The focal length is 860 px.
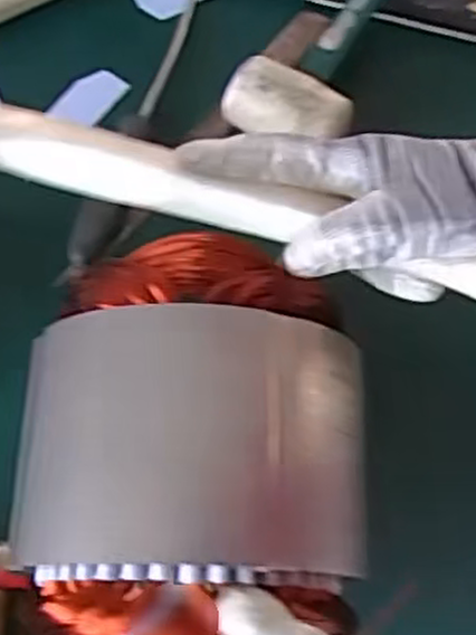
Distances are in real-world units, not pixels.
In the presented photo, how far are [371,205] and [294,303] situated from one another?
5.8 cm

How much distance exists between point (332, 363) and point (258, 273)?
0.051 metres

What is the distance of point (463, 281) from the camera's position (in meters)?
0.355

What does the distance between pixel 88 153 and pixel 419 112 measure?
300 millimetres

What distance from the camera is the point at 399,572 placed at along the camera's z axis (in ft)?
1.524

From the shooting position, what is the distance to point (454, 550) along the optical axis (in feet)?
1.553

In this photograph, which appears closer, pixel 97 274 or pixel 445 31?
pixel 97 274

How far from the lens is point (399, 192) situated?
339 mm

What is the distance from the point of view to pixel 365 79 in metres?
0.596

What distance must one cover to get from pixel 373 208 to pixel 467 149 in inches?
1.83

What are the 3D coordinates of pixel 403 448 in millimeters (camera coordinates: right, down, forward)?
(92, 73, 483)

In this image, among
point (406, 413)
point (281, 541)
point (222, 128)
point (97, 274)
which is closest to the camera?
point (281, 541)

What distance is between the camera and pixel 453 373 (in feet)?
1.611

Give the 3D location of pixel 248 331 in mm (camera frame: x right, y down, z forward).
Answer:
(4, 6, 358)

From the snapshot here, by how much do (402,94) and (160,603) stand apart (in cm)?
40.1

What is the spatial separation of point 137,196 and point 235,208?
4.5cm

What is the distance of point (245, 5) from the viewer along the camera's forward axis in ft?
1.929

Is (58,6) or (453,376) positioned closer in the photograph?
(453,376)

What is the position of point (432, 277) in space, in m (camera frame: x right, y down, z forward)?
(0.081, -0.017, 0.359)

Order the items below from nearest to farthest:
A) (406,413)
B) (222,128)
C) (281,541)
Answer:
1. (281,541)
2. (406,413)
3. (222,128)

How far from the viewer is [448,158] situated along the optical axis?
0.343 meters

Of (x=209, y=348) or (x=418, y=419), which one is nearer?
(x=209, y=348)

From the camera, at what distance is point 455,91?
0.588 meters
